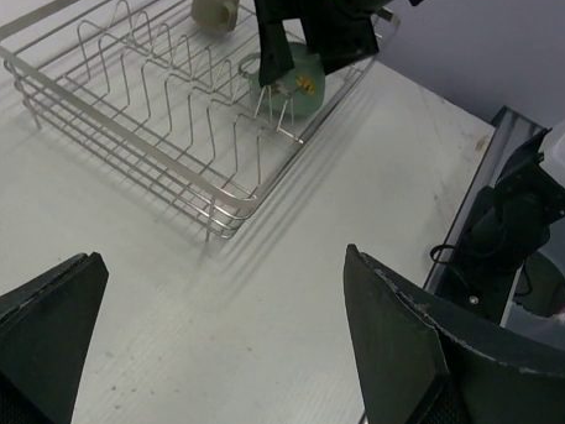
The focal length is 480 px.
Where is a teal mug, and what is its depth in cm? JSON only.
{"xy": [301, 87], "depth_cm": 57.1}
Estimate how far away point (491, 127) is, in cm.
72.4
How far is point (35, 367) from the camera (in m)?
0.10
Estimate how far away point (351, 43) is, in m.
0.52
